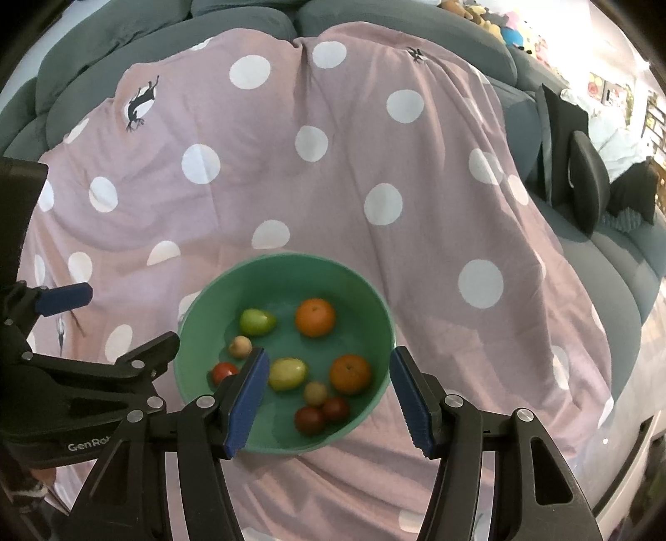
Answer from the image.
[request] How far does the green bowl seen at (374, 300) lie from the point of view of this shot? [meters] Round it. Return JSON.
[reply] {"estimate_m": 0.24}
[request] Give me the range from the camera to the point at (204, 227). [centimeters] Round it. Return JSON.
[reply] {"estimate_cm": 41}
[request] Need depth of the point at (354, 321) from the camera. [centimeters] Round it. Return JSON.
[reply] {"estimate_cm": 28}
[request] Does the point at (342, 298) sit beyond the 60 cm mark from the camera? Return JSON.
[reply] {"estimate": false}
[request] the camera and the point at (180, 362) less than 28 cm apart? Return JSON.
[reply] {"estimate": true}
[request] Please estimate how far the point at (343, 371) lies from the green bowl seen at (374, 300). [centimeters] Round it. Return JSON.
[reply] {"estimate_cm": 7}
